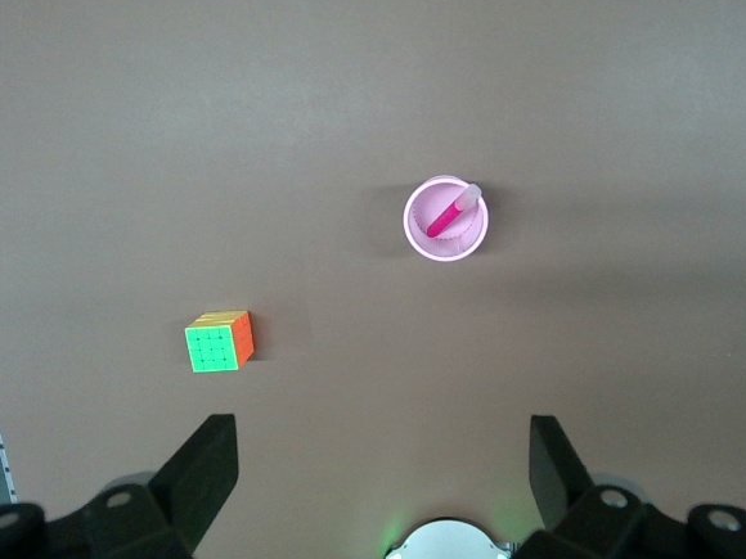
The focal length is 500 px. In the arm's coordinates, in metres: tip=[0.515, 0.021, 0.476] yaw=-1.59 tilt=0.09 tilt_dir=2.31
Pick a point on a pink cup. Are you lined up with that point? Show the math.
Pink cup: pixel (444, 244)
Spot straight below the gripper: (432, 249)
Error right in the picture ~ 0.016 m
Error up in the picture ~ 0.009 m
Picture right, in the arm's axes = (cos(yaw), sin(yaw)) = (cos(-1.59), sin(-1.59)) = (-0.019, -1.000)
Picture up, in the arm's axes = (-sin(yaw), cos(yaw)) = (1.000, -0.019)
Move = error right * picture right + error up * picture up = 0.016 * (-0.019, -1.000) + 0.009 * (1.000, -0.019) = (0.009, -0.016) m
New position = tip + move = (0.515, 0.021) + (0.009, -0.016) = (0.524, 0.005) m
Distance to move = sqrt(0.009**2 + (-0.016)**2) = 0.018 m
Lined up (within 0.02 m)? 0.018 < 0.02, so yes
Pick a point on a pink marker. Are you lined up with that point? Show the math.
Pink marker: pixel (467, 199)
Spot straight below the gripper: (432, 249)
Error right in the picture ~ 0.042 m
Error up in the picture ~ 0.066 m
Picture right, in the arm's axes = (cos(yaw), sin(yaw)) = (cos(-1.59), sin(-1.59)) = (-0.019, -1.000)
Picture up, in the arm's axes = (-sin(yaw), cos(yaw)) = (1.000, -0.019)
Move = error right * picture right + error up * picture up = 0.042 * (-0.019, -1.000) + 0.066 * (1.000, -0.019) = (0.065, -0.043) m
New position = tip + move = (0.515, 0.021) + (0.065, -0.043) = (0.580, -0.022) m
Distance to move = sqrt(0.065**2 + (-0.043)**2) = 0.078 m
Lined up (within 0.02 m)? 0.078 >= 0.02, so no
